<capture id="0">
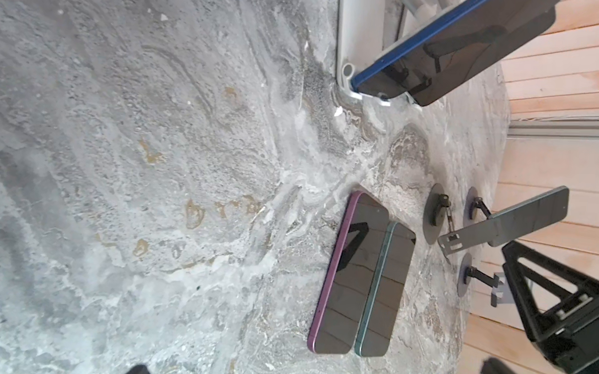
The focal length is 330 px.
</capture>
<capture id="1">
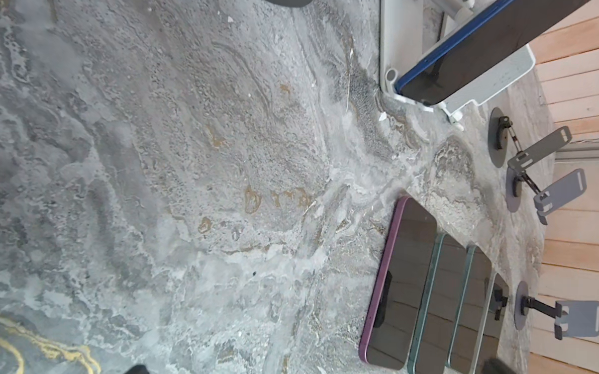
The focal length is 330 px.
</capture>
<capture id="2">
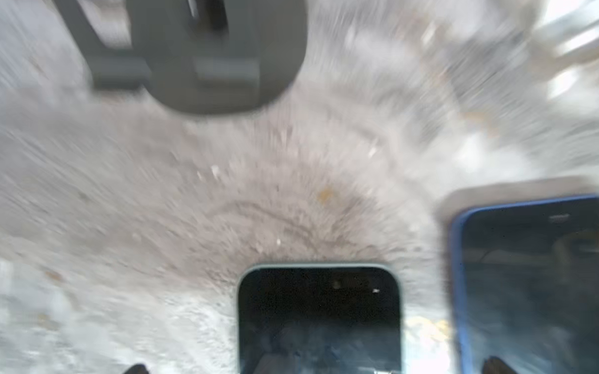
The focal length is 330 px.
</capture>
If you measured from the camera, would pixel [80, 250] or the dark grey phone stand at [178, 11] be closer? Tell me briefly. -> The dark grey phone stand at [178, 11] is closer.
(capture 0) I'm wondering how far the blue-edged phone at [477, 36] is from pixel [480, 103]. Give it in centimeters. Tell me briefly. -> Somewhere around 42.1 centimeters.
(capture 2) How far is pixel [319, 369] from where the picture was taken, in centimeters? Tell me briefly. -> Estimated at 14.9 centimeters.
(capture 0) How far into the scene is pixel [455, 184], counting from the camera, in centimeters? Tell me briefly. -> Estimated at 55.1 centimeters.
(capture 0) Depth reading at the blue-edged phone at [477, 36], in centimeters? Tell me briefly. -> Roughly 24.4 centimeters from the viewpoint.
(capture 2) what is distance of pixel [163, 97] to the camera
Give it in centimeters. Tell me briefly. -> Depth: 15.8 centimeters.
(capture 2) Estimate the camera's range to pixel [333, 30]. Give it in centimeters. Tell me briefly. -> It's about 15.1 centimeters away.
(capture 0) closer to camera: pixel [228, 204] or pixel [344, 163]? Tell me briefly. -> Pixel [228, 204] is closer.
